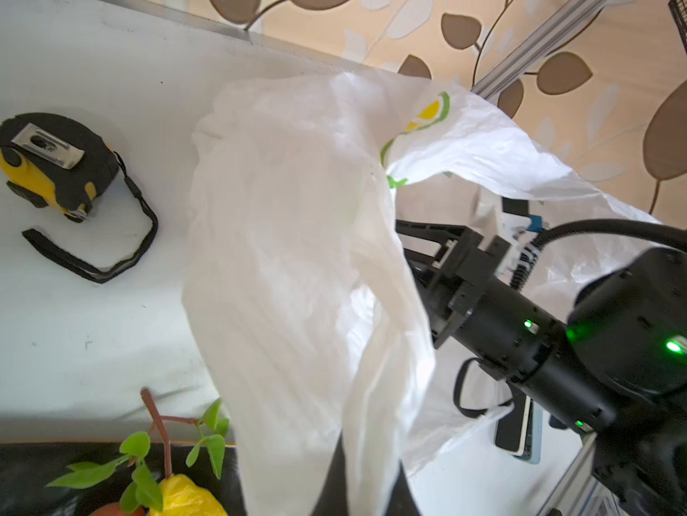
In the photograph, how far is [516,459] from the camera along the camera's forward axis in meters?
0.421

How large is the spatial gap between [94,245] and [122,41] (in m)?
0.203

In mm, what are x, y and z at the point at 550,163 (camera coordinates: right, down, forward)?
(158, -67, 206)

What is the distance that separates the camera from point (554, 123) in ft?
1.794

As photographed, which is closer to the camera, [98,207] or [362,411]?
[362,411]

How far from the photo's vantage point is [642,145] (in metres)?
0.443

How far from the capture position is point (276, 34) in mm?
419

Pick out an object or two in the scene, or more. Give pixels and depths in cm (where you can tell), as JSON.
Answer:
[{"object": "bag", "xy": [296, 268]}, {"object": "yellow-black tape measure", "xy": [52, 164], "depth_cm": 23.1}]

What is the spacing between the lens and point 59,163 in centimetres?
23.3

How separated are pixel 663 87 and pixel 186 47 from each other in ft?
2.260

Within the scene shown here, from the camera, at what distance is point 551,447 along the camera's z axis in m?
0.468

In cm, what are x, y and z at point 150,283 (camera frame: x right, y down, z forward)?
(-16.8, 2.1, 26.8)

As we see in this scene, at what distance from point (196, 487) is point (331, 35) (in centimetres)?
52.6

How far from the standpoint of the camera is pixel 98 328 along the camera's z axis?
244 mm

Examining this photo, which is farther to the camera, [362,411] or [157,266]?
[157,266]

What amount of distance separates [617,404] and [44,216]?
425mm

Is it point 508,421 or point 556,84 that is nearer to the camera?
point 508,421

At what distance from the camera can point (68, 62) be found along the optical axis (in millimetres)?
284
